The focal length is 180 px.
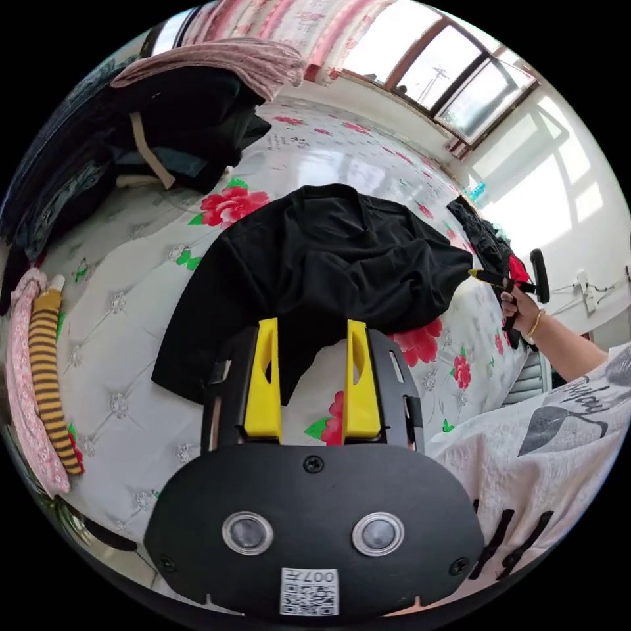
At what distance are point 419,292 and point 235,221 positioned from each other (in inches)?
14.43

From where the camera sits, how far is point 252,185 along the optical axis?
34.0 cm

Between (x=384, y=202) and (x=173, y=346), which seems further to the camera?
(x=384, y=202)

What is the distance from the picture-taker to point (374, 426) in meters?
0.06

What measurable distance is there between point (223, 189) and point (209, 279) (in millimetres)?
249

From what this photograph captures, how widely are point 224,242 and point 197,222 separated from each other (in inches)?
4.09

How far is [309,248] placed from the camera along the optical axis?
0.31 meters

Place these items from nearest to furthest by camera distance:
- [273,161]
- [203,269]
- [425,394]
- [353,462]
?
[353,462] → [203,269] → [425,394] → [273,161]

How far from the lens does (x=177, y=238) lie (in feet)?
0.82

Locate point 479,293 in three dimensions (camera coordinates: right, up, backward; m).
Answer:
(0.583, 0.104, -0.508)

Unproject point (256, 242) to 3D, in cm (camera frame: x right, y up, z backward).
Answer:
(-10.6, 13.6, -28.5)

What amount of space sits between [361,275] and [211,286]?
23.7 centimetres

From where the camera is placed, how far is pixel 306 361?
0.25 metres

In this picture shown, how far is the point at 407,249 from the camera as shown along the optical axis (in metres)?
0.37

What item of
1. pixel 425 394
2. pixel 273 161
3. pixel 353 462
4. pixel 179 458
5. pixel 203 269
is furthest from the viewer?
pixel 273 161

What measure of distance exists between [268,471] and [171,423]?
0.765 feet

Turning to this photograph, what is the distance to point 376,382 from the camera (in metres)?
0.08

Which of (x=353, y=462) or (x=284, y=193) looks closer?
(x=353, y=462)

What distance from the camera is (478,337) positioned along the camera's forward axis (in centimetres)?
41.6

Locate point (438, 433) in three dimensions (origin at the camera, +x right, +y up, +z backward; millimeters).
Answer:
(236, -218, -276)

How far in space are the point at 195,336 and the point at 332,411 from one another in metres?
0.21

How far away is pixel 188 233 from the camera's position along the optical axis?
259 millimetres

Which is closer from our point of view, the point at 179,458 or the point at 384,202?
the point at 179,458
